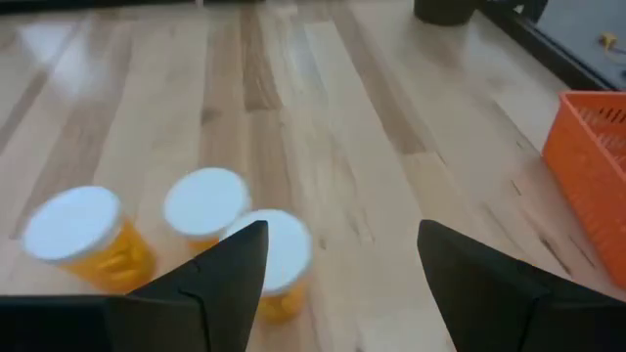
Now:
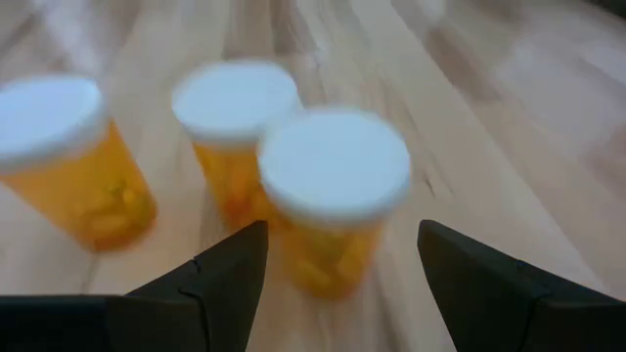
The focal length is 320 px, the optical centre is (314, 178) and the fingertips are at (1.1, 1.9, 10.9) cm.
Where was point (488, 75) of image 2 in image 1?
[418, 125]
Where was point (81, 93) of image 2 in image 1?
[101, 202]
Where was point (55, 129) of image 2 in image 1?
[88, 237]
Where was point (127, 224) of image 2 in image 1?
[136, 275]
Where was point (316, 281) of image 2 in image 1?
[268, 314]
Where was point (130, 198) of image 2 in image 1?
[137, 258]
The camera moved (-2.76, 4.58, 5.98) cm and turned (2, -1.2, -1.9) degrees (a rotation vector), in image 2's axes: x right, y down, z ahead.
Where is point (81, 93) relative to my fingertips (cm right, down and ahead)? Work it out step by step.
Same point in image 1: (101, 202)
Lens distortion: small
Corrected for the turn = (101, 202) rotated by (-2, 1.2, 1.9) degrees = (109, 206)
Shift in y = 206 - 93 = 113 px
Pixels from centre = 206 - 178 = 28 px
Depth = (focal length · move down - pixels from centre · move ahead) / shift = (320 · 4.58 - 28 · 5.98) / 113 = (1465.6 - 167.44) / 113 = 1298.16 / 113 = 11.5 cm
Right of the camera = (x - centre x) · depth / focal length = (81 - 314) · 11.5 / 320 = -8.4 cm
Down from the camera = (y - centre y) · depth / focal length = (93 - 178) · 11.5 / 320 = -3.1 cm
From the fingertips = (right, down, depth) - fingertips = (-8.4, -3.1, 11.5) - (1.1, 1.9, 10.9) = (-9.5, -5.0, 0.6) cm
Would the fingertips close on that exact spot? no
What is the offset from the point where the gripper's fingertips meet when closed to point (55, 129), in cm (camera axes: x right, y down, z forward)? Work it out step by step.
Same point in image 1: (88, 237)
Lens distortion: small
Corrected for the turn = (88, 237) rotated by (-2, 1.2, 1.9) degrees = (94, 240)
Shift in y = 240 - 129 = 111 px
Pixels from centre = 240 - 178 = 62 px
Depth = (focal length · move down - pixels from centre · move ahead) / shift = (320 · 4.58 - 62 · 5.98) / 111 = (1465.6 - 370.76) / 111 = 1094.84 / 111 = 9.9 cm
Right of the camera = (x - centre x) · depth / focal length = (55 - 314) · 9.9 / 320 = -8.0 cm
Down from the camera = (y - centre y) · depth / focal length = (129 - 178) · 9.9 / 320 = -1.5 cm
From the fingertips = (right, down, depth) - fingertips = (-8.0, -1.5, 9.9) - (1.1, 1.9, 10.9) = (-9.1, -3.4, -1.0) cm
Would the fingertips close on that exact spot? no
